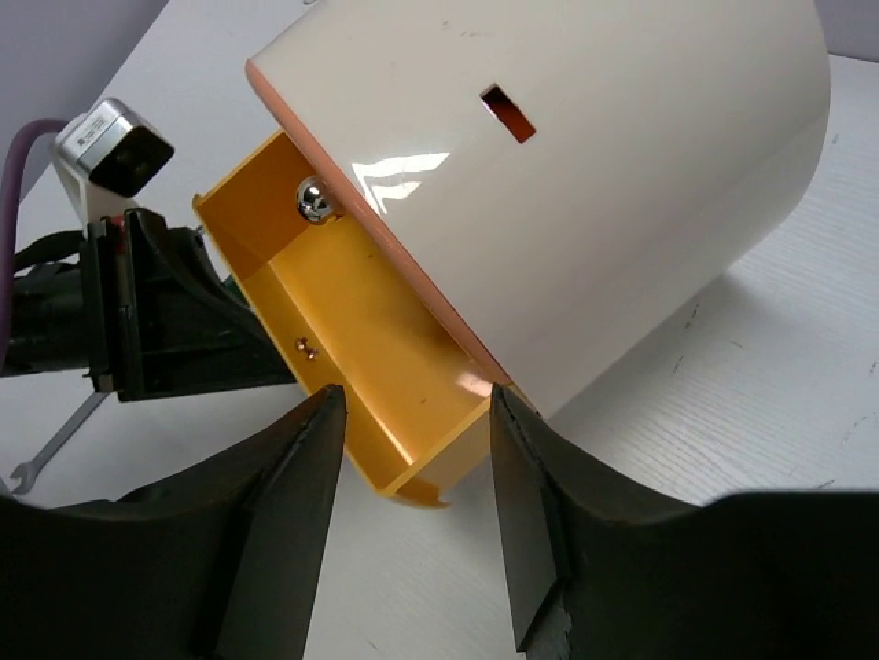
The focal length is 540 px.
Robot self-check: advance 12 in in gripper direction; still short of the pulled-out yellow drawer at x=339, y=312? nope
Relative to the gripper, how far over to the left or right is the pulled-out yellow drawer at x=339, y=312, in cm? 5.9 cm left
